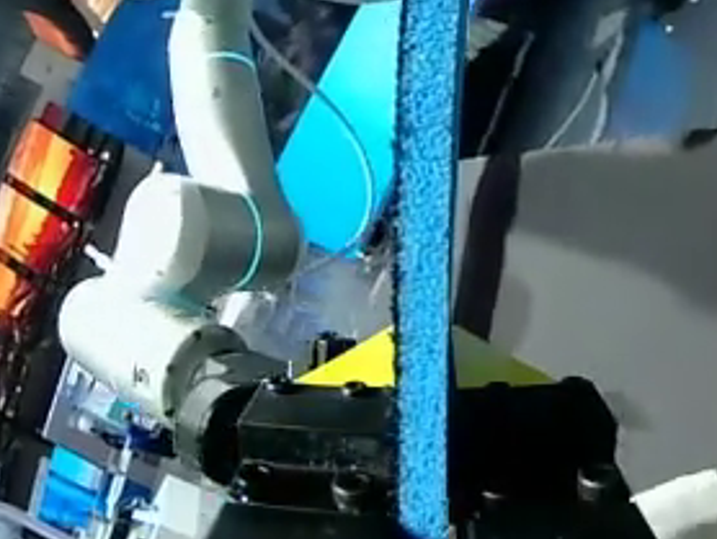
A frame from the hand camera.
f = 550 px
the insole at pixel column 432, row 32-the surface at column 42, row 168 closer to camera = The insole at pixel column 432, row 32.
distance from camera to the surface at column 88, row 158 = 611 cm.
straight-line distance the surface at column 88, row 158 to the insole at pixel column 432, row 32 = 703 cm.
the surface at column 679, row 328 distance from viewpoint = 34 cm.
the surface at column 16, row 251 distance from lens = 613 cm.
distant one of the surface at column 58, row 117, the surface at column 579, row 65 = The surface at column 58, row 117.
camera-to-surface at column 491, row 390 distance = 9 cm.
